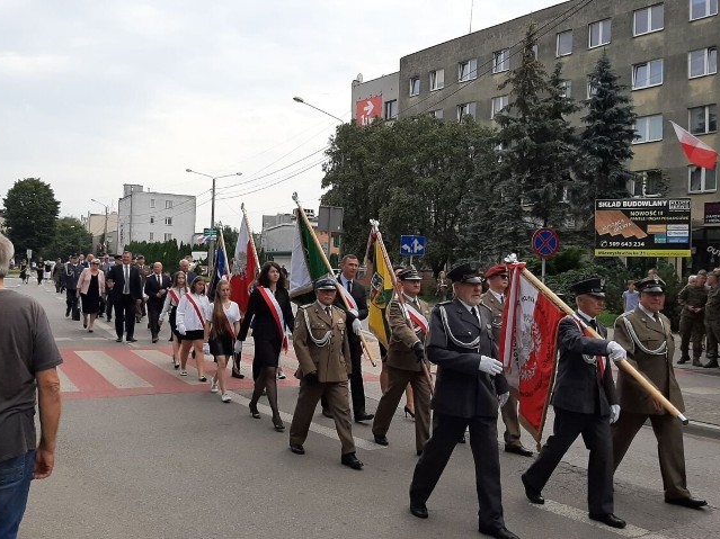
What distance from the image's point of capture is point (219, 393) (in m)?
10.6

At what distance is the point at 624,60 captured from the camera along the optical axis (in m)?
39.0

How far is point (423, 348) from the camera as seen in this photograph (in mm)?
7054

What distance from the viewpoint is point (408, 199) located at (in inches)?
1438

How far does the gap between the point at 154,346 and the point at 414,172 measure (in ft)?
78.9

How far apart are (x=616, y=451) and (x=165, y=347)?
11249 millimetres

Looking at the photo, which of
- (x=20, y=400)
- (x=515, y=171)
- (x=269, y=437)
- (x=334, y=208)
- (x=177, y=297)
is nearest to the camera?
(x=20, y=400)

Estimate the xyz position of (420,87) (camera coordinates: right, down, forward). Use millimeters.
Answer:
(4112, -12394, 52495)

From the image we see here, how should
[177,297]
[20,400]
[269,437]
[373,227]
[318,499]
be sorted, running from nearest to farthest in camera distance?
[20,400] → [318,499] → [269,437] → [373,227] → [177,297]

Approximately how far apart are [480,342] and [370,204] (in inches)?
1362

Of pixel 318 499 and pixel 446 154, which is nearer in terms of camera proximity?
pixel 318 499

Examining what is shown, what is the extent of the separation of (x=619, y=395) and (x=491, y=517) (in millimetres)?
1818

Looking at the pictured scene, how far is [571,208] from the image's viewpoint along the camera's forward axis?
3212cm

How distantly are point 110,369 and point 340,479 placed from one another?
7.00 metres

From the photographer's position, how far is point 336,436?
324 inches

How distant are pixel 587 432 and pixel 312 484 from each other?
222 centimetres

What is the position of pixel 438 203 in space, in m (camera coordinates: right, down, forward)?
(3.86, -3.26, 37.99)

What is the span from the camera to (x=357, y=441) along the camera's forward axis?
26.2 feet

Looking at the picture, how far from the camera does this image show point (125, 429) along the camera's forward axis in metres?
8.19

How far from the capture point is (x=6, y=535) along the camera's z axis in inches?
132

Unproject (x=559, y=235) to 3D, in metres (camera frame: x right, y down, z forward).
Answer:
(8.26, -1.40, 32.40)

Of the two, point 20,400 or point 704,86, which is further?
point 704,86

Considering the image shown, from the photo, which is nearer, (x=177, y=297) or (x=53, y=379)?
(x=53, y=379)
